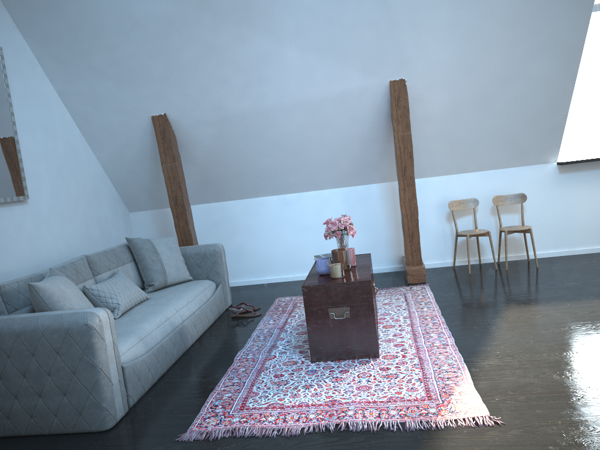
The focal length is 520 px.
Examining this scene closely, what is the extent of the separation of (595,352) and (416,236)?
220 centimetres

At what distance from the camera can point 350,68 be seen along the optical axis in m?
4.48

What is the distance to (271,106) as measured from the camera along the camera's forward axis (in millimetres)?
4780

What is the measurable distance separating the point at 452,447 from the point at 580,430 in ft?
1.74

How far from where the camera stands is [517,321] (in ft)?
11.6

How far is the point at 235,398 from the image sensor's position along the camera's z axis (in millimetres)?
2845

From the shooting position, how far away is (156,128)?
4.91m

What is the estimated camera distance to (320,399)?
270 centimetres

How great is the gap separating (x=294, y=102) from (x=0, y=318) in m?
2.99

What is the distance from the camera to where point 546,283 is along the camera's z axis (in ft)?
14.3

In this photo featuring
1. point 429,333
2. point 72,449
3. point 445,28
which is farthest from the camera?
point 445,28

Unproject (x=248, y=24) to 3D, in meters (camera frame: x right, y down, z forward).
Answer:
(-0.42, -1.62, 4.21)

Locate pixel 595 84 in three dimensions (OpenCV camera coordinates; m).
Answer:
(10.90, -5.20, 19.19)

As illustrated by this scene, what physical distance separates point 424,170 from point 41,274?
3.65 metres

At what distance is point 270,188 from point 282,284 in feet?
3.41

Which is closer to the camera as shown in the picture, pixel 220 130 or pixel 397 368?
pixel 397 368

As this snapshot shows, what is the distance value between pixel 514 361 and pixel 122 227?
425 centimetres

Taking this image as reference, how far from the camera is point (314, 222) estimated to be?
560cm

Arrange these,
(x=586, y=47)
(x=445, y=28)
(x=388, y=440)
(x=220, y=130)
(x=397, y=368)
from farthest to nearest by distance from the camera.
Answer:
(x=586, y=47), (x=220, y=130), (x=445, y=28), (x=397, y=368), (x=388, y=440)

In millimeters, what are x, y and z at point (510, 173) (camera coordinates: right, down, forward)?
(2130, -520, 5269)

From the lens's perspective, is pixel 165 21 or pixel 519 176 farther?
pixel 519 176

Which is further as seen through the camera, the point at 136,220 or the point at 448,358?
the point at 136,220

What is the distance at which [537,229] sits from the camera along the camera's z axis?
209 inches
